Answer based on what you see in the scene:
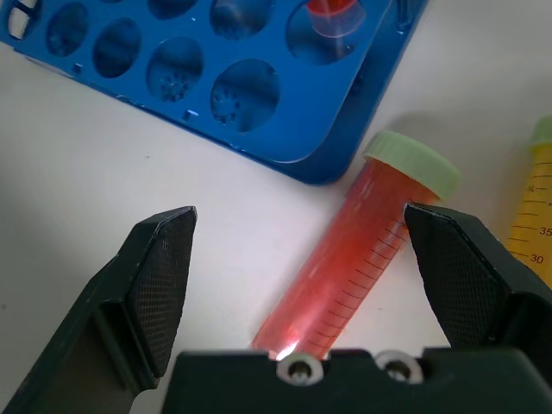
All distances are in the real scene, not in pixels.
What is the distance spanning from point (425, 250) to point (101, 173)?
0.605ft

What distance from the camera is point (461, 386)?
0.158 feet

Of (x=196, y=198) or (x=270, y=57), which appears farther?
(x=196, y=198)

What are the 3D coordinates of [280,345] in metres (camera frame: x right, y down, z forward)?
(0.003, 0.058, 0.144)

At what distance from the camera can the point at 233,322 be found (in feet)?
0.56

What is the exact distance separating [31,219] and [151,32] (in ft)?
0.49

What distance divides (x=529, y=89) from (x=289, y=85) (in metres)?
0.10

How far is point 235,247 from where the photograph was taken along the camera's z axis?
172 mm

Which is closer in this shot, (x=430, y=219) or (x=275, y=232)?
(x=430, y=219)

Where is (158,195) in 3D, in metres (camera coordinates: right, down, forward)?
(-0.063, -0.007, 0.189)

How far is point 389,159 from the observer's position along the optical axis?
12.7cm

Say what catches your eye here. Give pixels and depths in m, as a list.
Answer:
- red tube (345,276): 0.135 m

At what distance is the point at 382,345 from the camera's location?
0.14 m

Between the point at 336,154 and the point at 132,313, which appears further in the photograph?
the point at 336,154

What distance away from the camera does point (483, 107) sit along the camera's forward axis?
14.1 centimetres

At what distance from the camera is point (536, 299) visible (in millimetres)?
60

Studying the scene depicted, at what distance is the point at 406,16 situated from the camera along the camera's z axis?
0.468 ft

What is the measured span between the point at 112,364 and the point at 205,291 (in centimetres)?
11.3
